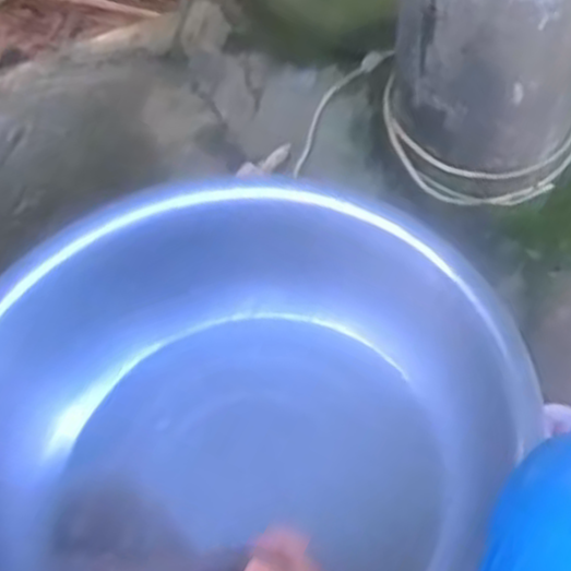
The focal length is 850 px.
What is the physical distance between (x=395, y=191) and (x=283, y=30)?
30.1 cm

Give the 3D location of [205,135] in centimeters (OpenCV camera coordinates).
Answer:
(-11.2, -21.8, 127.5)

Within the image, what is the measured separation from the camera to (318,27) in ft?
4.04

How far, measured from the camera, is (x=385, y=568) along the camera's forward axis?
0.98m

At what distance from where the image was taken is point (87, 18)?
210.0 centimetres

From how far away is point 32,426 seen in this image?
96.3cm

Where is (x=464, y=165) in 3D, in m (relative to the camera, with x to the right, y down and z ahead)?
(0.228, -0.153, 1.060)

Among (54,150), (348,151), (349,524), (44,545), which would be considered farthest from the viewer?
(54,150)

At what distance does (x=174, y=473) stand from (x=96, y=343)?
0.602ft

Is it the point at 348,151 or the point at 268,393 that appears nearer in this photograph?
the point at 268,393

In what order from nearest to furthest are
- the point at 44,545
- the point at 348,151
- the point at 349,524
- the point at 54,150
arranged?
1. the point at 44,545
2. the point at 349,524
3. the point at 348,151
4. the point at 54,150

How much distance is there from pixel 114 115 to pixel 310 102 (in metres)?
0.30

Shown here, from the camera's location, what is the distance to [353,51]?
122.5cm

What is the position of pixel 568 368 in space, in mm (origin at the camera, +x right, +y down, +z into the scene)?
(356, 105, 1031)

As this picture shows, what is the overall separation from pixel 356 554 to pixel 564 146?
1.892ft

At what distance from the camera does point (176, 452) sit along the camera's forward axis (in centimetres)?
106.1

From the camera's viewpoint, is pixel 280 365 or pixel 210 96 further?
pixel 210 96

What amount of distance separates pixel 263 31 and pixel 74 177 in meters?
0.34

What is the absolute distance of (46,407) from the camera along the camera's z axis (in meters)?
0.98

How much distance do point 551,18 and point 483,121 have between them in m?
0.16

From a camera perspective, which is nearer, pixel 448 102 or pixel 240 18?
pixel 448 102

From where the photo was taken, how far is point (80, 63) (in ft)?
4.66

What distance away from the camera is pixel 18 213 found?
1.25 meters
